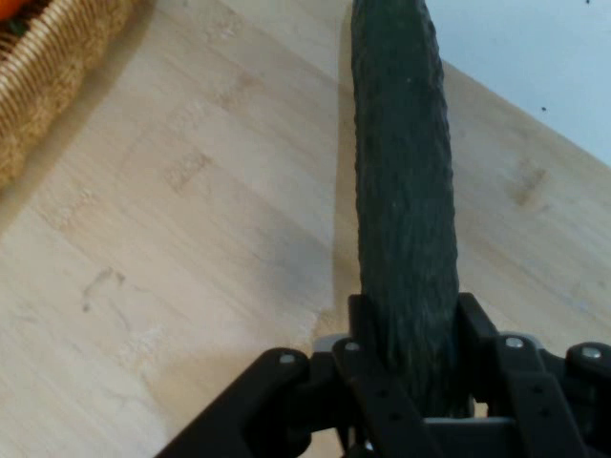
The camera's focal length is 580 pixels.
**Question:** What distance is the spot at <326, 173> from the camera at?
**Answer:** That's 25.9 centimetres.

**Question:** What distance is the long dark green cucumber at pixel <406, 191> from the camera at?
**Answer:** That's 16.9 centimetres.

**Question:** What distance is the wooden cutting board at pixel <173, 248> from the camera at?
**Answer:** That's 25.2 centimetres.

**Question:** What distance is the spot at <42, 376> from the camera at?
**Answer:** That's 23.6 centimetres.

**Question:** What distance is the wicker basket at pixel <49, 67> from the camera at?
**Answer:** That's 23.0 centimetres.

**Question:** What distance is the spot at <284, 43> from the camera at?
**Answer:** That's 28.3 centimetres.

